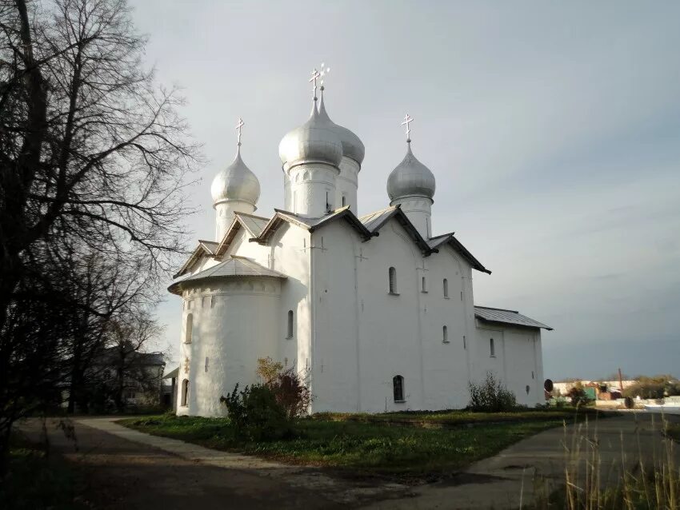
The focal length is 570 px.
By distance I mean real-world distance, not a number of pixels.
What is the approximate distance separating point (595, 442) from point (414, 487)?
3597mm

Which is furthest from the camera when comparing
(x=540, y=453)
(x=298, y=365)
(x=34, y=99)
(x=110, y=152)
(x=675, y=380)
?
(x=675, y=380)

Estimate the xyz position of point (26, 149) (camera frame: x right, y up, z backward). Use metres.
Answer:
(-3.91, 1.32, -7.07)

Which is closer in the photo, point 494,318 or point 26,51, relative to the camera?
point 26,51

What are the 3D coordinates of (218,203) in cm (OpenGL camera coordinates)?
(-582, 248, -2728)

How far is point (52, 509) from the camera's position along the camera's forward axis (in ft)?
18.0

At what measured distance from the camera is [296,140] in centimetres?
2333

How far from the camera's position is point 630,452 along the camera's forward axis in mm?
10422

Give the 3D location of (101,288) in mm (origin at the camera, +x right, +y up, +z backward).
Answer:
(-2912, -415, -6922)

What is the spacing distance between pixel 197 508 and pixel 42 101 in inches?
222

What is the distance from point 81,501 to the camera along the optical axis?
6449 millimetres

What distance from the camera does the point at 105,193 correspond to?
8.79 m

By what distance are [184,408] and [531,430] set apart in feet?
40.0

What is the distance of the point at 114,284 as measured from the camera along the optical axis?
737 centimetres

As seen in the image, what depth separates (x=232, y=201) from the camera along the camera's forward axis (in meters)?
27.0

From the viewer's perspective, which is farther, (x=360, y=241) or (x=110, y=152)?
(x=360, y=241)

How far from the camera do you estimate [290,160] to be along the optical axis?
23.6 m

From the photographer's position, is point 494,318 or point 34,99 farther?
point 494,318

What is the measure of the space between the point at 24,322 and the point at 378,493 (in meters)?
4.78

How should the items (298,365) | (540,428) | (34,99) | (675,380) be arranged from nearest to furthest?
(34,99), (540,428), (298,365), (675,380)

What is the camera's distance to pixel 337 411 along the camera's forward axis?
19328mm

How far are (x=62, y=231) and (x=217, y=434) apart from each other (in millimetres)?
7733

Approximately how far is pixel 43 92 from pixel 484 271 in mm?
22365
